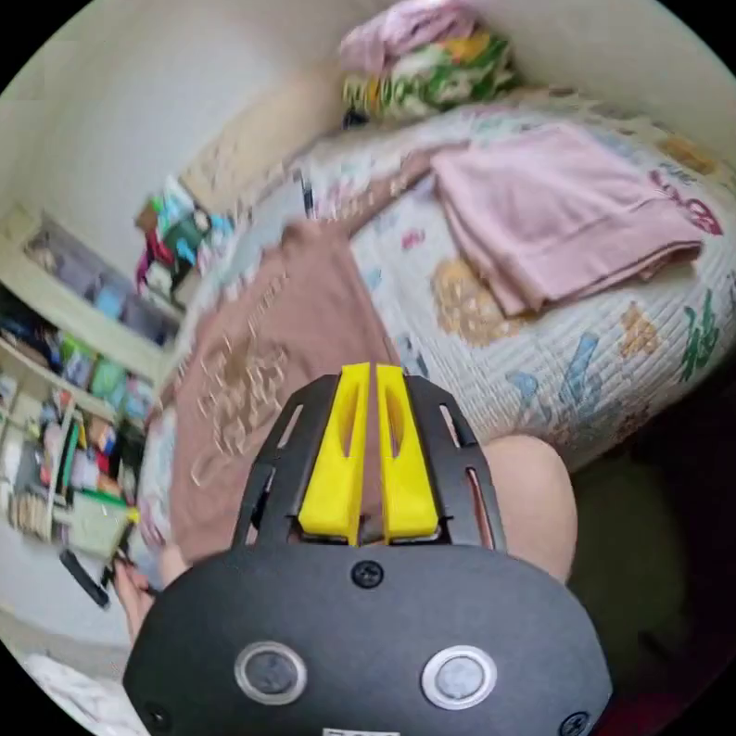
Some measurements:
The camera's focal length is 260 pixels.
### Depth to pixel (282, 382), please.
Approximately 564 millimetres

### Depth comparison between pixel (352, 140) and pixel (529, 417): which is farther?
Pixel (352, 140)

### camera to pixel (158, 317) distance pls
Approximately 3350 millimetres

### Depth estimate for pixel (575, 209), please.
Approximately 329 millimetres

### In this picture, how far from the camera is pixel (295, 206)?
Approximately 1208 millimetres

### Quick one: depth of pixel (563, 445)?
Approximately 346 millimetres

